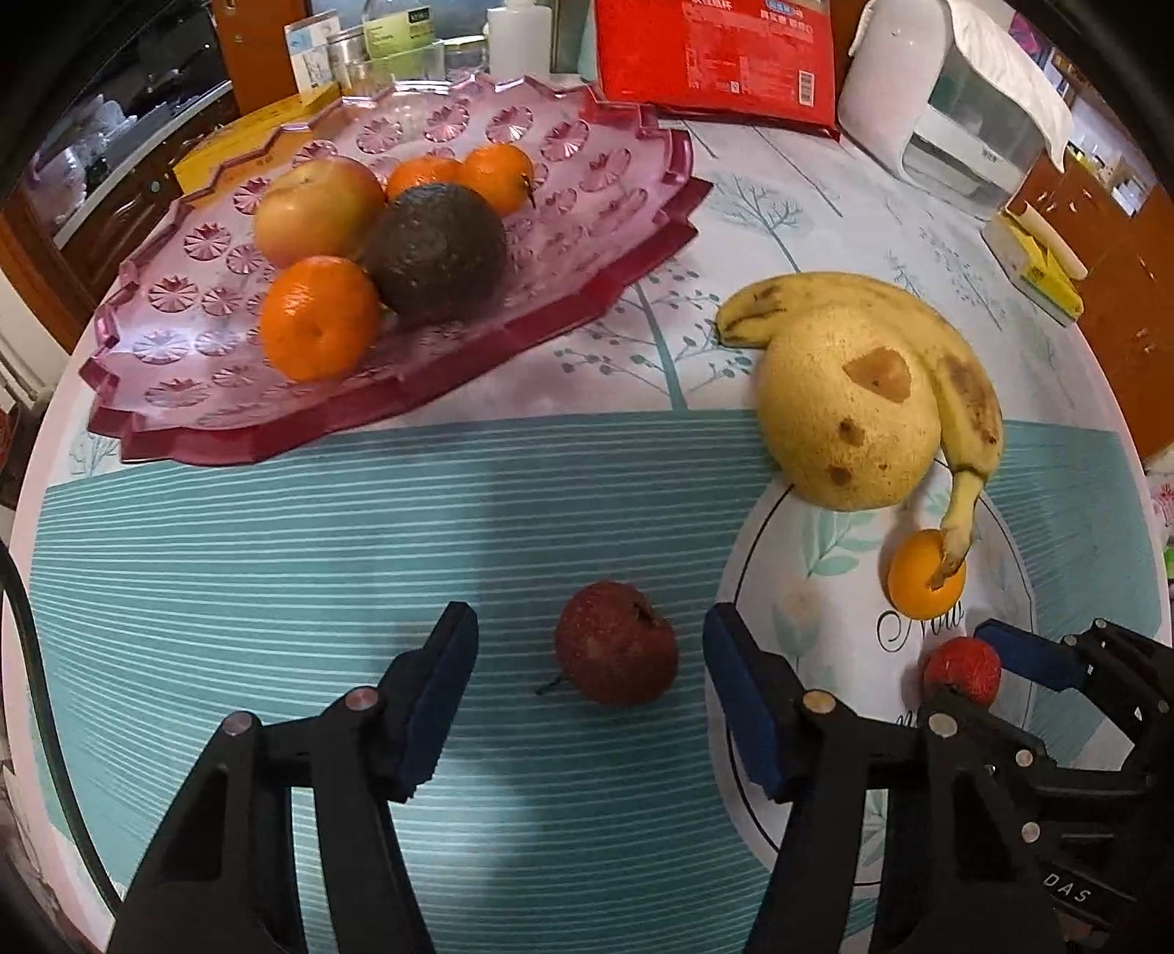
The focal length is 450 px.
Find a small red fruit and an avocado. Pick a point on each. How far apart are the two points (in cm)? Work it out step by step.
Small red fruit: at (613, 643), depth ≈ 10.5 cm
Avocado: at (434, 256), depth ≈ 13.1 cm
Difference across the image ≈ 13.0 cm
Depth difference = 13.1 − 10.5 = 2.6 cm
Distance = √(difference across the image² + depth difference²) = √(13.0² + 2.6²) = 13.3 cm
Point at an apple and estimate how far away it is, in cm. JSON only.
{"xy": [320, 207], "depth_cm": 14.1}
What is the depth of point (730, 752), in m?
0.123
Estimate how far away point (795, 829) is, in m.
0.047
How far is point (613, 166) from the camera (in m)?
0.165
